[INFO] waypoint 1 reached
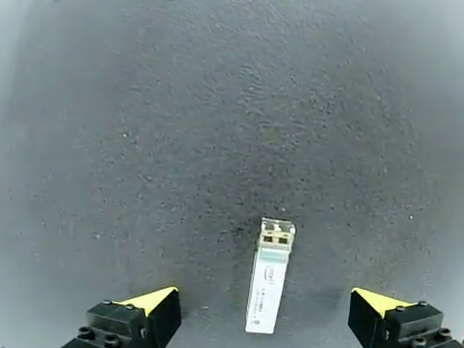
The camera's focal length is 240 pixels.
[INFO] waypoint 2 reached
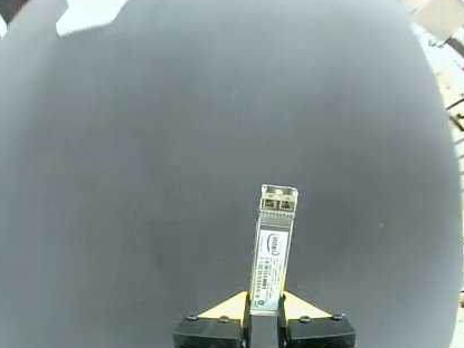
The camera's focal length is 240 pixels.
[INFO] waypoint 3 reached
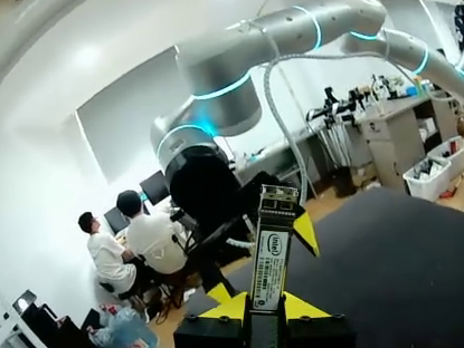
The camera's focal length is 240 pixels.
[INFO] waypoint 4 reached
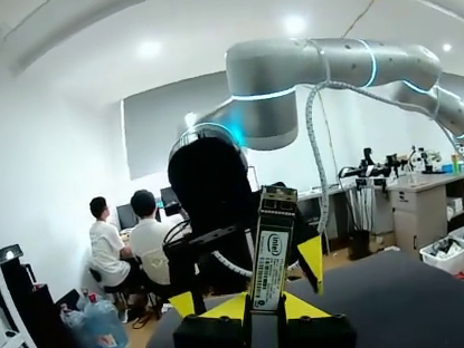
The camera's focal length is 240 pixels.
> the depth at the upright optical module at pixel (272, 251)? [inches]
4
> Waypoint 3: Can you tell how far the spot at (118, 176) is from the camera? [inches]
115
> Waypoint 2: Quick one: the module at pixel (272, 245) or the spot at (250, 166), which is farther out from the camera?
spot at (250, 166)
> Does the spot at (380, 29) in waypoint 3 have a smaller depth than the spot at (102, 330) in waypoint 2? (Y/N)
N
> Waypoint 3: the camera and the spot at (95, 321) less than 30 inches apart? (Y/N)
N
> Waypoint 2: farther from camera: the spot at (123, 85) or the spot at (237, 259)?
spot at (123, 85)
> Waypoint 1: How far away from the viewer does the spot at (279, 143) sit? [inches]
4
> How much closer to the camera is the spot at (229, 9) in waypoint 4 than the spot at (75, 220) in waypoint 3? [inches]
21
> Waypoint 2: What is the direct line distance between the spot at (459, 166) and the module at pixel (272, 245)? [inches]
10
